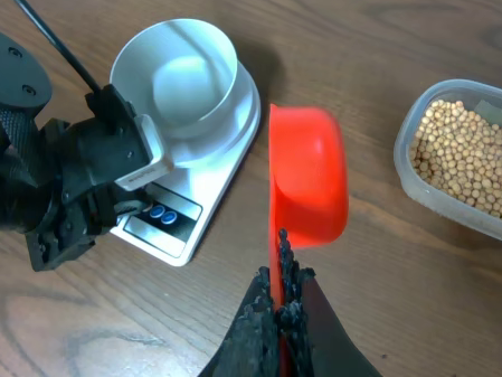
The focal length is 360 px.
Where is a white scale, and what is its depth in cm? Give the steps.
Pixel: (163, 231)
Edges: (145, 251), (259, 101)
Size in pixels = √((259 − 145)² + (251 − 101)²) = 188 px
True size ≈ 18.8 cm
Distance = focal length × true size / size in pixels = 360 × 18.8 / 188 = 36.0 cm
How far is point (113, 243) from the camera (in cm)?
36.9
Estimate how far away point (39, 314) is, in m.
0.352
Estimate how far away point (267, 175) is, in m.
0.378
